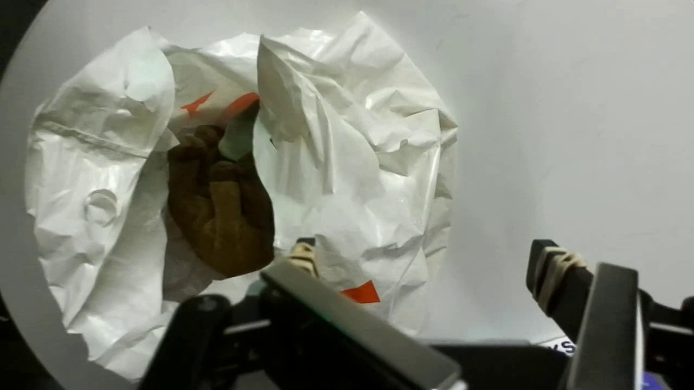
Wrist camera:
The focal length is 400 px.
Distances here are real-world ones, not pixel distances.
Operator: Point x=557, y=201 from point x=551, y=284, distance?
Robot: 36.3 cm
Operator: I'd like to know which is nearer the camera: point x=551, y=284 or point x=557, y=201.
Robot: point x=551, y=284
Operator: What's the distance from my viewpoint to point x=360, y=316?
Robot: 9.4 cm
